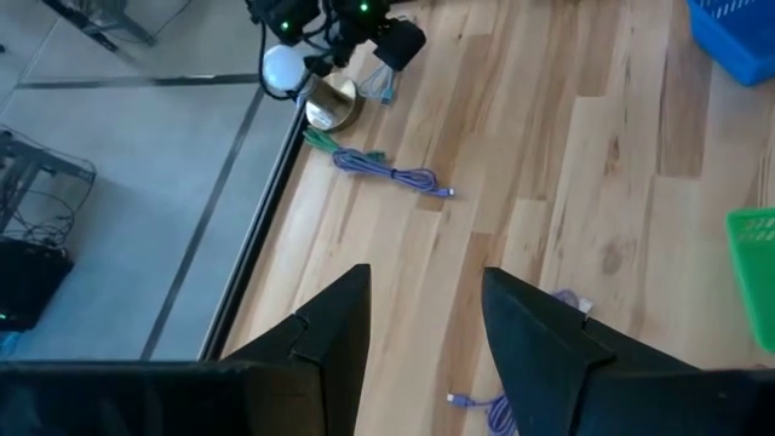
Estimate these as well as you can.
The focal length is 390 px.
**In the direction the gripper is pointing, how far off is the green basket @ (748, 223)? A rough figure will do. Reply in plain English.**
Moving straight along its axis, the tool tip reaches the level of the green basket @ (748, 223) after 216 millimetres.

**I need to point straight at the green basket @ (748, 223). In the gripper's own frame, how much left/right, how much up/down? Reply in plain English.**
To center the green basket @ (748, 223) on the tool axis, the gripper moves 295 millimetres to the right and 59 millimetres down.

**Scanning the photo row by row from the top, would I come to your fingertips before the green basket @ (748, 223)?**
No.

